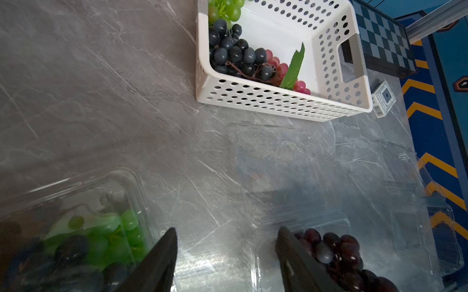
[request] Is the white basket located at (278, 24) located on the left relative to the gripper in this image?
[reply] no
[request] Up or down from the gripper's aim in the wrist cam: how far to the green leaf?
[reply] 6.0 cm up
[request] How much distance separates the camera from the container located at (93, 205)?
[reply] 17.0 cm
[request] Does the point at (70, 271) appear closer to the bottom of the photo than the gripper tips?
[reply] yes
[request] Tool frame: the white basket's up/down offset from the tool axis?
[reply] 14.0 cm up
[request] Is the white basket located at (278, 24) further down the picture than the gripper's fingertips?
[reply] no
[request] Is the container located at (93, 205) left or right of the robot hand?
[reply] left
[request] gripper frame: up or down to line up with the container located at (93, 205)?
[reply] down
